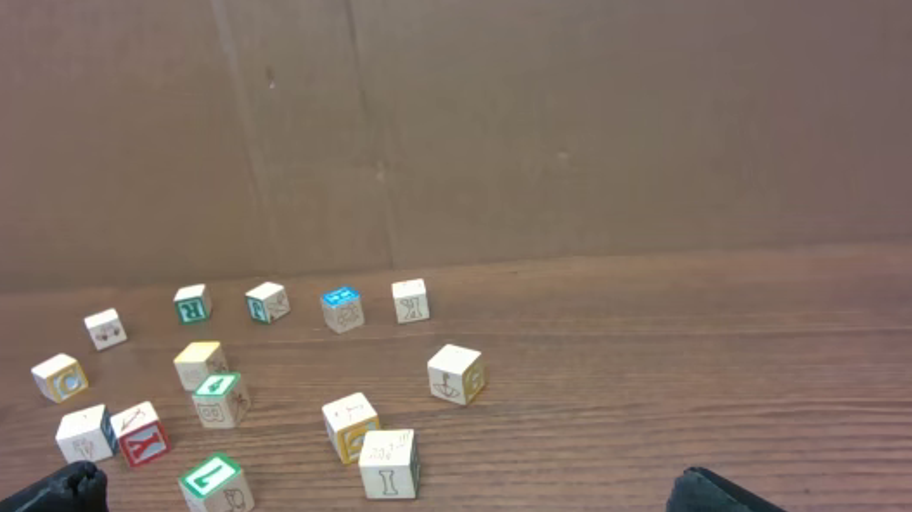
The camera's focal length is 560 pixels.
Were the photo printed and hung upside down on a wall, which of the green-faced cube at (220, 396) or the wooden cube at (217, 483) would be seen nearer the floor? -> the green-faced cube
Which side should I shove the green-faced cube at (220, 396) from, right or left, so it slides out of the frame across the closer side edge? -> right
